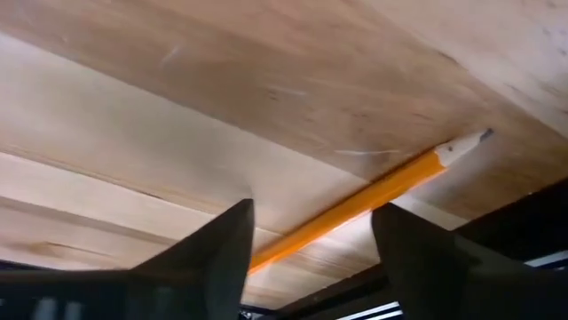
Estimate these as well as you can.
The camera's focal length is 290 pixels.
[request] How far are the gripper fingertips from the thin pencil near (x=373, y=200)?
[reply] Looks like 0.021m.
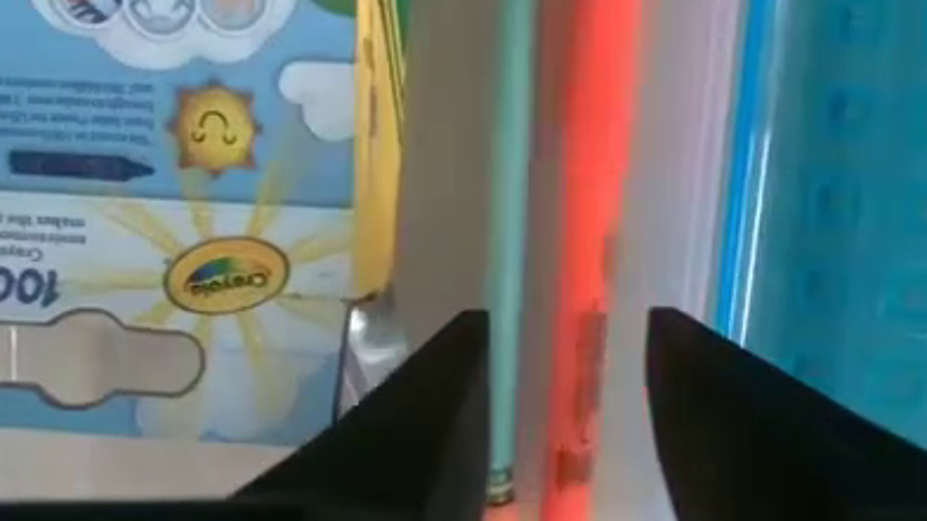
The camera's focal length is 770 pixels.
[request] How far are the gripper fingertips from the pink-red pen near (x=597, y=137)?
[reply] Looks like 0.041m.
